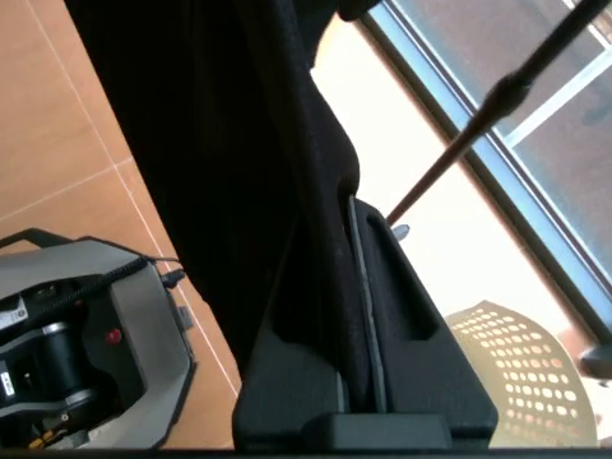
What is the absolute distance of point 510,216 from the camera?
1227 millimetres

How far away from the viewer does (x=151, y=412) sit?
2.587 feet

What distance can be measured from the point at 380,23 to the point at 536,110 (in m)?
0.551

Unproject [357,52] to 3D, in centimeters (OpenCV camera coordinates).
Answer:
(16.8, -57.3, 133.3)

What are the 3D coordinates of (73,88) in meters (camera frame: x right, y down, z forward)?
(-0.674, -0.409, 1.187)

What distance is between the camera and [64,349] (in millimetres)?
827

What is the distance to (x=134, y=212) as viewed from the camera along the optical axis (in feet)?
3.646

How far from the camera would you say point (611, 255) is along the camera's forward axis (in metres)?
1.173

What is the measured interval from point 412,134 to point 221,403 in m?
0.938

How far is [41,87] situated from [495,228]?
1383 millimetres

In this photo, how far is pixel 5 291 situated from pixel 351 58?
1130mm

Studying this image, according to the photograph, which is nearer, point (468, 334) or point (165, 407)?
point (165, 407)

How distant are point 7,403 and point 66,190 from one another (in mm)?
581

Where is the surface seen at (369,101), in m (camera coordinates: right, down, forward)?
(0.197, -0.401, 1.288)

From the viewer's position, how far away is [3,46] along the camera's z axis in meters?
1.200

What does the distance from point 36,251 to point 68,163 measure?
364 millimetres

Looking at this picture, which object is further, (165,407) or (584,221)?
(584,221)

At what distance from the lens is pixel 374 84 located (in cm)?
130.8

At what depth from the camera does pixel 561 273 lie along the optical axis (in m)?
1.159

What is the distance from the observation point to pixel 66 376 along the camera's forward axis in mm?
815

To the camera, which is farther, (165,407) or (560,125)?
(560,125)
